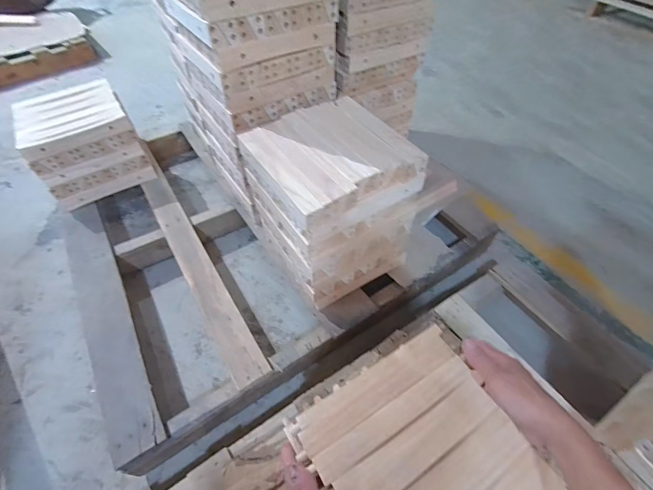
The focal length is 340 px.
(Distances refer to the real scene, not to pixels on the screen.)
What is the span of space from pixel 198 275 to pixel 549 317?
32.54 inches

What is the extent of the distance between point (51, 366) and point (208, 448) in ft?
1.440

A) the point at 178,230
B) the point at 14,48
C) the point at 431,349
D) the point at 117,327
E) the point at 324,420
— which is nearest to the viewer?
the point at 324,420

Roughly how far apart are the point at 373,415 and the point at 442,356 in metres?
0.136

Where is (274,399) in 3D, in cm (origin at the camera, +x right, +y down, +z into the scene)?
(-11.6, 34.2, 74.9)

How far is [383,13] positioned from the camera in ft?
2.510

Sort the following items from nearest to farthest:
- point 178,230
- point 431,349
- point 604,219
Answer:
1. point 431,349
2. point 178,230
3. point 604,219

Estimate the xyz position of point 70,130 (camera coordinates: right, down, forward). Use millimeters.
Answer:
(-648, -290, 857)

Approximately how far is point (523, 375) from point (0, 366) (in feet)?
3.561

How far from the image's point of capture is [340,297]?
2.526 ft

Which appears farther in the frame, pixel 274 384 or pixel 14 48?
pixel 14 48

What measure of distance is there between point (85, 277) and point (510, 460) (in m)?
0.910

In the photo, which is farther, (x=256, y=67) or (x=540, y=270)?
(x=540, y=270)

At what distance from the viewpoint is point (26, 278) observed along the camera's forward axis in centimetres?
94.5

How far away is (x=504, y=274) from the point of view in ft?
2.796

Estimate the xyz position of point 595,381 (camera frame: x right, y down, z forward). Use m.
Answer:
(0.554, 0.281, 0.697)

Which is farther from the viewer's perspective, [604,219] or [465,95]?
[465,95]

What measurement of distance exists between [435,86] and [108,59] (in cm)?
177.3

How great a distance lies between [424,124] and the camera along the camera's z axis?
4.965 feet

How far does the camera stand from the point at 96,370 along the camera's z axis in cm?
67.9

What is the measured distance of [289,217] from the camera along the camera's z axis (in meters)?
0.597

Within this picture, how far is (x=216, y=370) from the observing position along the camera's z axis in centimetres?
79.1

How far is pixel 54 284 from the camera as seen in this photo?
0.918 metres
